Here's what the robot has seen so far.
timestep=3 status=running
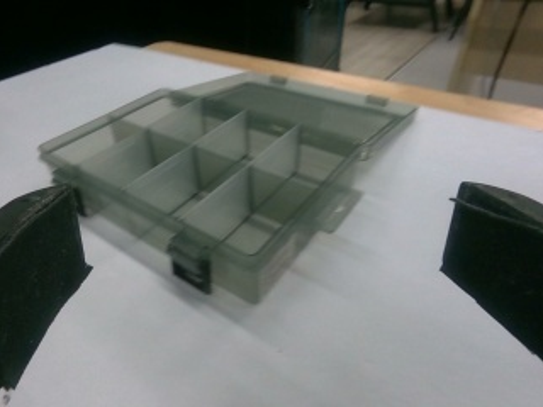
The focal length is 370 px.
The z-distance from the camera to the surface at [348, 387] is 170mm.
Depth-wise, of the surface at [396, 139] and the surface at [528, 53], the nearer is the surface at [396, 139].
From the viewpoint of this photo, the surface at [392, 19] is 3497mm away.
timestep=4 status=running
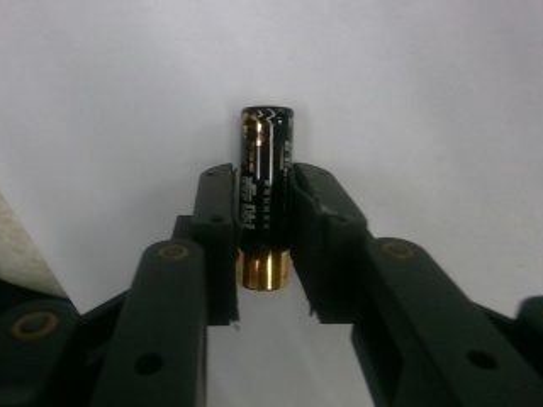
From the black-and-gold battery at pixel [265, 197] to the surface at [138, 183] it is 43mm.
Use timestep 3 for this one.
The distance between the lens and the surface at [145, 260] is 226mm.
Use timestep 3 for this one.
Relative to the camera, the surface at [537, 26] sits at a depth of 1238mm.
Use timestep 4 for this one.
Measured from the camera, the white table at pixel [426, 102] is 108mm away.
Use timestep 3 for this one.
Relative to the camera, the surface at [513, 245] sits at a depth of 76mm.
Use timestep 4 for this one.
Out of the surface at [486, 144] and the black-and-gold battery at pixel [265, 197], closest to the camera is the black-and-gold battery at pixel [265, 197].
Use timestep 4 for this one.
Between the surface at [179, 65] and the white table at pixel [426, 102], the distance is 71mm.
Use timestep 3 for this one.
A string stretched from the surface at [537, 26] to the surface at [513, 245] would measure 1510mm.
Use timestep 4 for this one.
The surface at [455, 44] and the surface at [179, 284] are 97mm apart.
